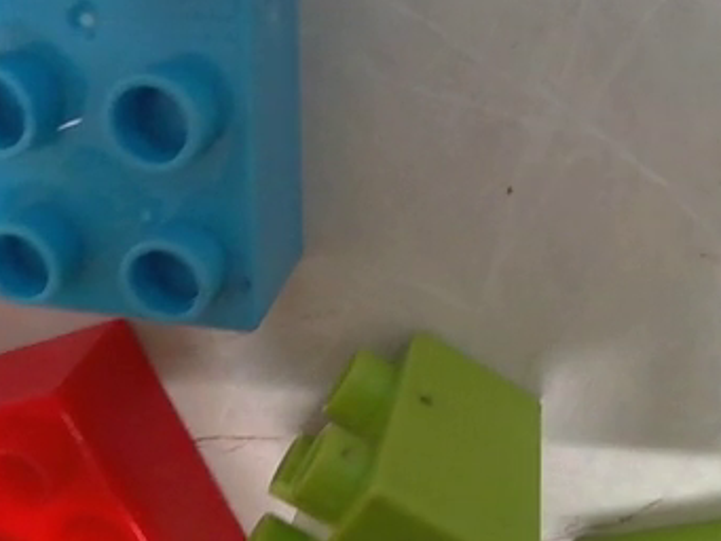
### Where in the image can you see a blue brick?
104,47

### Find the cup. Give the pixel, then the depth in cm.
No cup visible.

